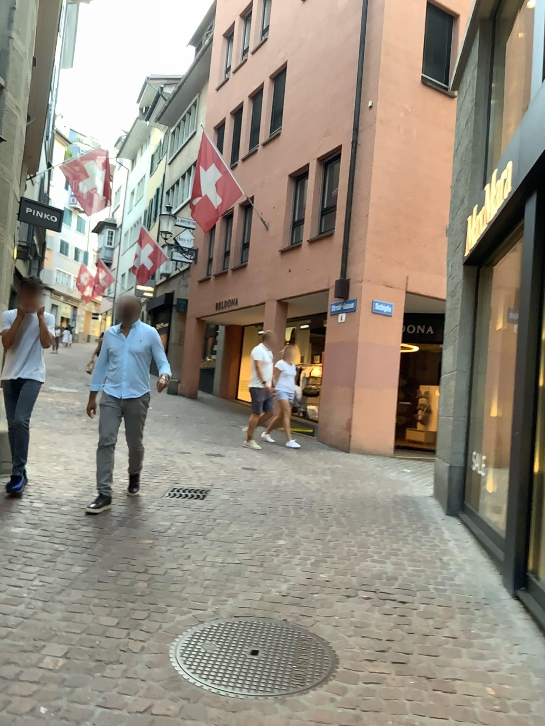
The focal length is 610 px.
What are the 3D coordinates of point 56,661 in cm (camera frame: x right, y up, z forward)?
(-88, -125, 247)

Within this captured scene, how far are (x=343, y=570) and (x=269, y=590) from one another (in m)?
0.63

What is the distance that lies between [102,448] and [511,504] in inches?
117

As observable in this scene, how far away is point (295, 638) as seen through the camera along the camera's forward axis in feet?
9.25

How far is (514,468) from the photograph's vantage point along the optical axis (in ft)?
11.4

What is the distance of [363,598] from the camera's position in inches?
132

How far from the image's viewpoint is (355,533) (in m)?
4.73

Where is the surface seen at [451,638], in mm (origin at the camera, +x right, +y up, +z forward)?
(865, -1361, 2910)

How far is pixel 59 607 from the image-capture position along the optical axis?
298cm

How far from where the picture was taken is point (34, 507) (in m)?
4.60

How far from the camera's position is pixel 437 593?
3.50 metres

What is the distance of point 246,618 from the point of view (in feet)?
9.84

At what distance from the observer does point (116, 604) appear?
3.06 metres

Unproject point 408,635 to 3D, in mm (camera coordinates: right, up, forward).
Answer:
(663, -1353, 2922)

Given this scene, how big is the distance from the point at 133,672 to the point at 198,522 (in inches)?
88.3
